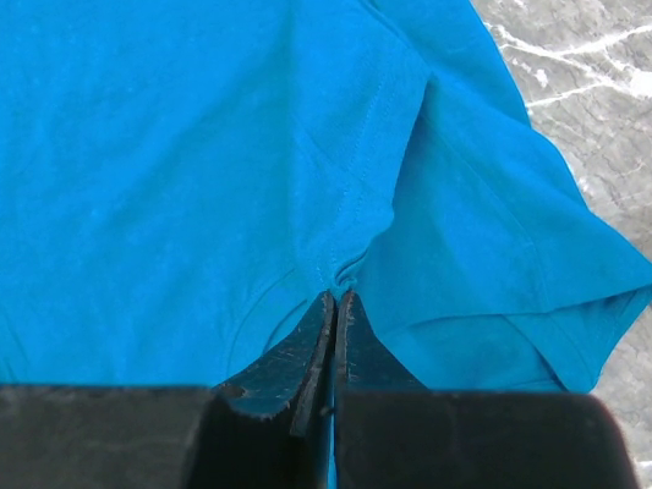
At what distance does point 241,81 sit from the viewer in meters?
0.240

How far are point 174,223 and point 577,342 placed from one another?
212 mm

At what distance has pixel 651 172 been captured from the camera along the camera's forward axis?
0.236 meters

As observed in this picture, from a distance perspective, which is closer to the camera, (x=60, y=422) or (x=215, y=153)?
(x=60, y=422)

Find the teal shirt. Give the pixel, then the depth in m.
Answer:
(138, 137), 0.245 m

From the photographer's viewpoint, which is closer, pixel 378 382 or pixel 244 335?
pixel 378 382

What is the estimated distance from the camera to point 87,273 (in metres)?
0.250

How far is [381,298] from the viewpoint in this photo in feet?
0.788

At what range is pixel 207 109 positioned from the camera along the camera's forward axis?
24.2cm

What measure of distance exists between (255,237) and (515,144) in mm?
135

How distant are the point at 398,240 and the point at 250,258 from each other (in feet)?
0.246

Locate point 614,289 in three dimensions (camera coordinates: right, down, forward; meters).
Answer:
(0.141, 0.022, 0.225)

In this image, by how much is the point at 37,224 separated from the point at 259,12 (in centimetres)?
15.4

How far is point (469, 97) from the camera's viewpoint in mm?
225

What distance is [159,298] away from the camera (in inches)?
9.83

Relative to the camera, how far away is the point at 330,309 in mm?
126

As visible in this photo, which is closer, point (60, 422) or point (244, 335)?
point (60, 422)

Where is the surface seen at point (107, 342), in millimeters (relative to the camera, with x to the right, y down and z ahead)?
(-112, 50, 252)
